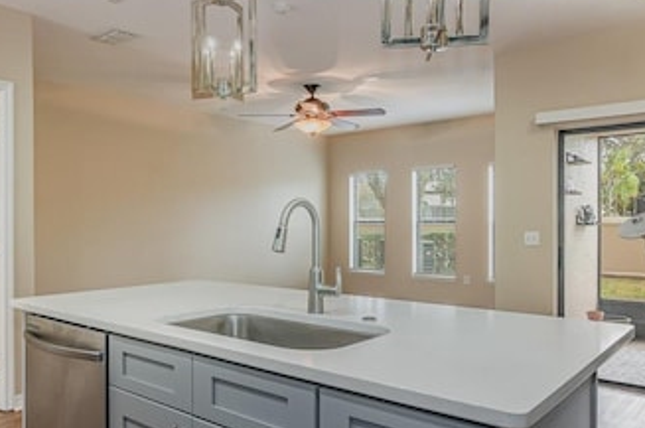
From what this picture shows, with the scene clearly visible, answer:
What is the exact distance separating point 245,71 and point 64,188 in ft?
13.0

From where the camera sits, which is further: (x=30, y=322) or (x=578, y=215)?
(x=578, y=215)

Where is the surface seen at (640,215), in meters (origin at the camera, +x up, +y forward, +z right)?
(-0.03, 4.34, 2.52)

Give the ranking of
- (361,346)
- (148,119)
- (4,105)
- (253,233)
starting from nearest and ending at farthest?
1. (361,346)
2. (4,105)
3. (148,119)
4. (253,233)

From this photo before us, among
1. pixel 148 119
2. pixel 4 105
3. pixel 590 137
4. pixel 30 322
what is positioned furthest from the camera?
pixel 148 119

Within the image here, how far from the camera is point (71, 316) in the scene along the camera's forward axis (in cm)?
190

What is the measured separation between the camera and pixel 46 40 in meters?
4.21

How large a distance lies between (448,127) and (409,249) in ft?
5.99

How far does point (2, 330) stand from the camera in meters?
3.49

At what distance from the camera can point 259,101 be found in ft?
21.3

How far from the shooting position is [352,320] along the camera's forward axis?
71.0 inches

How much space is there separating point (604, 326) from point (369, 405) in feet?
3.25

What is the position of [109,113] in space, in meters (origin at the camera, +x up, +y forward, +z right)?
(1.11, 5.90, -2.38)

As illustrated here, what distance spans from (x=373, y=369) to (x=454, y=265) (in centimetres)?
652

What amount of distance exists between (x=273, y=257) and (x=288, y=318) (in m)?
5.99

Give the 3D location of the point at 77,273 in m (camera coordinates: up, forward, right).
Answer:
(-0.64, 5.57, -2.61)

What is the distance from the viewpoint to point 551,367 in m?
1.24

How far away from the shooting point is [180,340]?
4.95 feet

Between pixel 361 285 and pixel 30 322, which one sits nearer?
pixel 30 322

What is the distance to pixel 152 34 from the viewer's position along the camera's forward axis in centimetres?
413

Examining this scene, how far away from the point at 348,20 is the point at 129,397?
309cm

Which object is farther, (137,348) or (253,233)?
(253,233)

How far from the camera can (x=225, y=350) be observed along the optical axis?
4.57 feet
